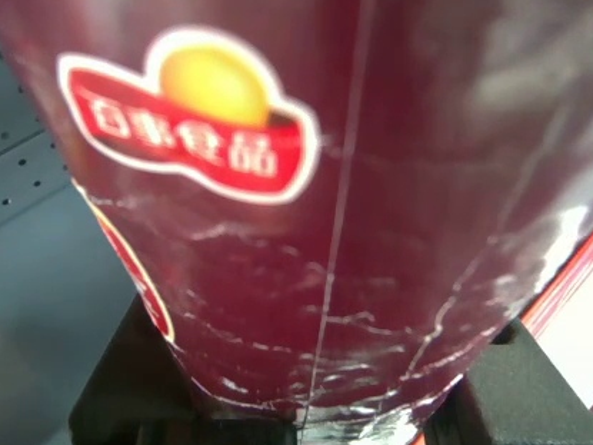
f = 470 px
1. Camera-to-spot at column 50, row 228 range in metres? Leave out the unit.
0.325
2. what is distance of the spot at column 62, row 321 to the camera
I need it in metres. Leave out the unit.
0.287
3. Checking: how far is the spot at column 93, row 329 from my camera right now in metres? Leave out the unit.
0.286
